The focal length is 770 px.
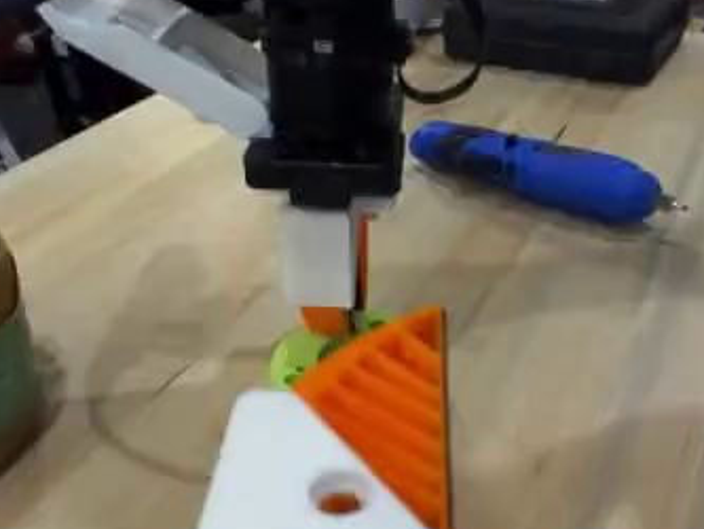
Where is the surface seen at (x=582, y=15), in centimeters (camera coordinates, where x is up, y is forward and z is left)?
(24.9, 76.8, -23.2)

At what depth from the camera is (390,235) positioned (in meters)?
0.56

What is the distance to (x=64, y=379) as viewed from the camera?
17.97 inches

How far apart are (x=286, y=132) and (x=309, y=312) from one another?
0.317ft

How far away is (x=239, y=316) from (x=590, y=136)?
1.189ft

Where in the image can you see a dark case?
(578,17)

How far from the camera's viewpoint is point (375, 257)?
0.54 m

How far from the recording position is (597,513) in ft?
1.11

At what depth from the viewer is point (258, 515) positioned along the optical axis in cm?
12.7

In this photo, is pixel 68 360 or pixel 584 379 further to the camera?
pixel 68 360

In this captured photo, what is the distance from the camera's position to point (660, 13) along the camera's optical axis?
76.3cm

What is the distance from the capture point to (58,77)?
2.73 m

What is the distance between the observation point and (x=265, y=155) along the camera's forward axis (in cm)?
33.1

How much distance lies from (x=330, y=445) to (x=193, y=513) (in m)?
0.25

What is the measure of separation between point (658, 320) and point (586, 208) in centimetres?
11.6

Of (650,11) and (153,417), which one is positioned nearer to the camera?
(153,417)

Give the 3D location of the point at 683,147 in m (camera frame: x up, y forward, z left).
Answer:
(0.101, 0.638, -0.283)

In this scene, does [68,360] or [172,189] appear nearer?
[68,360]
